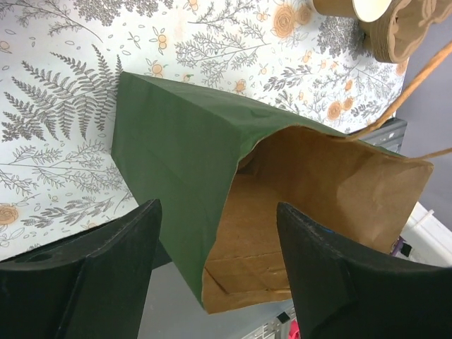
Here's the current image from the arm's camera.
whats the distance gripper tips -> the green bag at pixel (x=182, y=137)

69 mm

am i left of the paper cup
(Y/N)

Y

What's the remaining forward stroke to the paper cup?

331 mm

